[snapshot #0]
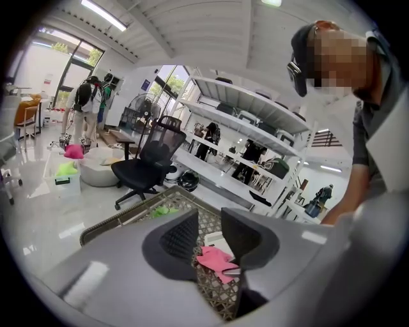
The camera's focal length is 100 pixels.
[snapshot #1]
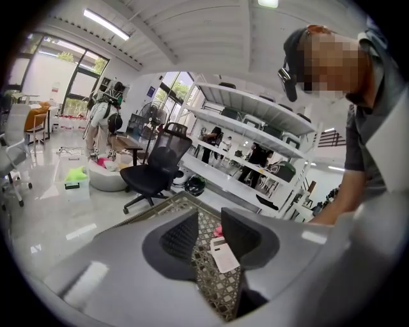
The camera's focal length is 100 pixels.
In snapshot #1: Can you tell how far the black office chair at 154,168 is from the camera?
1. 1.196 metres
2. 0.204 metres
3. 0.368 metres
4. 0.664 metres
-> 1
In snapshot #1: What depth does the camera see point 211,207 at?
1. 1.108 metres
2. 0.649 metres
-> 2
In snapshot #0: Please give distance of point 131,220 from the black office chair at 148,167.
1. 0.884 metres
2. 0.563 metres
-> 1
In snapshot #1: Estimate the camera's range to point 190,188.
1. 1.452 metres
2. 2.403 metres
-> 1
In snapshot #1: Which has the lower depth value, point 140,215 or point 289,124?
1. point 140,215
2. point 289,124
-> 1
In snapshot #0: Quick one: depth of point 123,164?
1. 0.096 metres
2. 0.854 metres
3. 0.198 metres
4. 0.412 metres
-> 2
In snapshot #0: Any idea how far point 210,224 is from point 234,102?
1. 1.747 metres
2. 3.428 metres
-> 1
